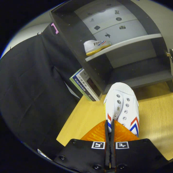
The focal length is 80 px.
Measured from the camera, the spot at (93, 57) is 30.5 centimeters away.
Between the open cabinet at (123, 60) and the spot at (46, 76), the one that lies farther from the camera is the spot at (46, 76).
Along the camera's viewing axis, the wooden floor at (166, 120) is 14.9 centimeters out.
